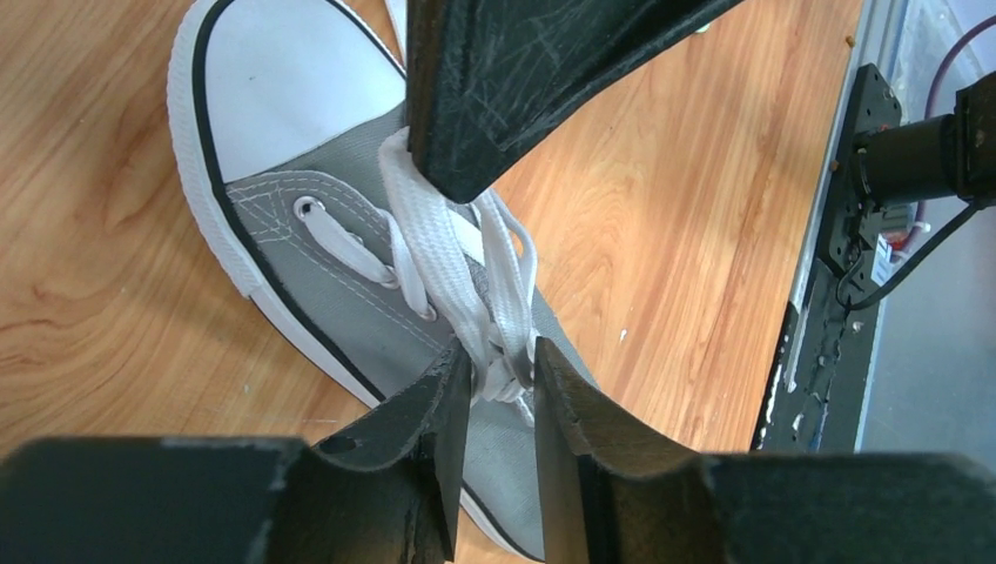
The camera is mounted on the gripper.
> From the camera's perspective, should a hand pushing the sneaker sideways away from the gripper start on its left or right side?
Right.
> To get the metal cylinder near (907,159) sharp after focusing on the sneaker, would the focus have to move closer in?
No.
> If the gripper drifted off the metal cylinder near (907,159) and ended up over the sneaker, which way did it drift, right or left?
Left.
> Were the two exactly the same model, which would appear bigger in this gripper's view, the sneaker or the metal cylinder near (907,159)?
The sneaker.
